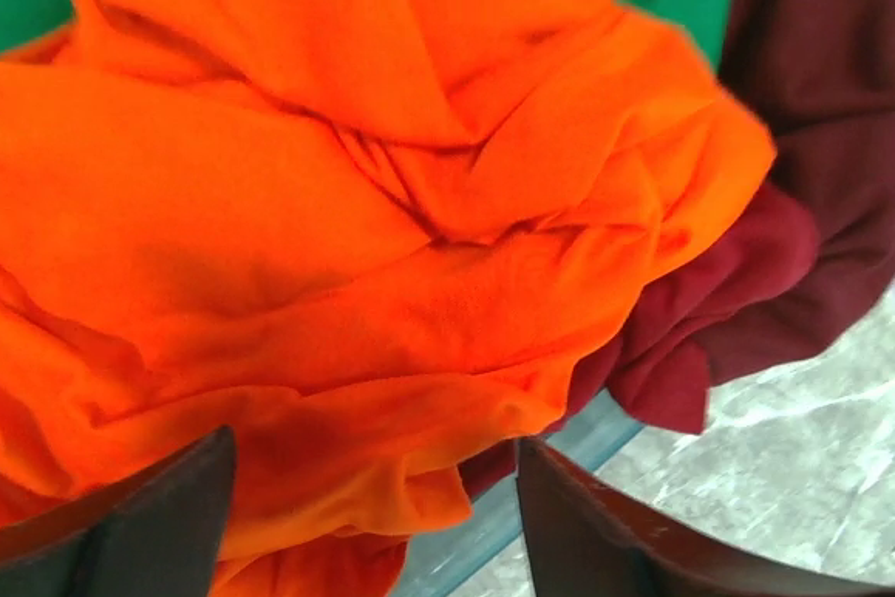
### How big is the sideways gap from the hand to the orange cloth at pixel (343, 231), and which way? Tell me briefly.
0.009m to the left or so.

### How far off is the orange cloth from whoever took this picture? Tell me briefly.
Approximately 0.158m.

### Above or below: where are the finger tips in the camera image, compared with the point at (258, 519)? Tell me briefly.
The finger tips appear above the point at (258, 519) in the camera image.

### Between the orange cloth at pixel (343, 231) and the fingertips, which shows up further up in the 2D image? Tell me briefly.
The orange cloth at pixel (343, 231) is further up in the 2D image.

